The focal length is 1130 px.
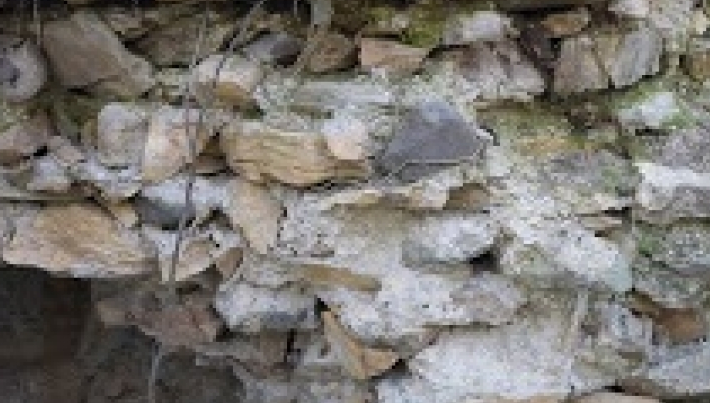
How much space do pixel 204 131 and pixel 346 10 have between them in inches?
18.3

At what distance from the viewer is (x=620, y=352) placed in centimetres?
264

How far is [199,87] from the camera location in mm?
2817

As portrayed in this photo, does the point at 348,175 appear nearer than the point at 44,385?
Yes

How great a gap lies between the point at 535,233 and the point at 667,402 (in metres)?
0.51

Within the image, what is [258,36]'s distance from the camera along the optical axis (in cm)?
284

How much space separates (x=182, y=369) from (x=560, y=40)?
65.1 inches

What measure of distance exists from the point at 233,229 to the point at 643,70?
3.54ft

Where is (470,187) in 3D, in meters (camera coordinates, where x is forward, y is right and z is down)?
(2.68, 0.27, -0.03)

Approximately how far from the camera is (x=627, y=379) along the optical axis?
8.74 feet

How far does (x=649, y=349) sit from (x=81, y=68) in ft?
5.13

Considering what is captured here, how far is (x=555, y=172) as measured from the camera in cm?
272

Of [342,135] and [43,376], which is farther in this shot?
[43,376]

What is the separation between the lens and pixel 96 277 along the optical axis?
307 centimetres

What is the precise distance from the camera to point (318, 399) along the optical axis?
10.2 feet

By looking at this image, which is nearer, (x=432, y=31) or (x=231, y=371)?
(x=432, y=31)

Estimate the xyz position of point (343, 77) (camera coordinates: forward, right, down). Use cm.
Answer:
(277, -3, -30)

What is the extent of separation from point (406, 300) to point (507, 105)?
21.0 inches

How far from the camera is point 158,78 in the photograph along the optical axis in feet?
9.48

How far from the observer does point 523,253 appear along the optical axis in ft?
8.64

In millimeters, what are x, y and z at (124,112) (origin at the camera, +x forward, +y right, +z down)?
(2886, -596, -231)
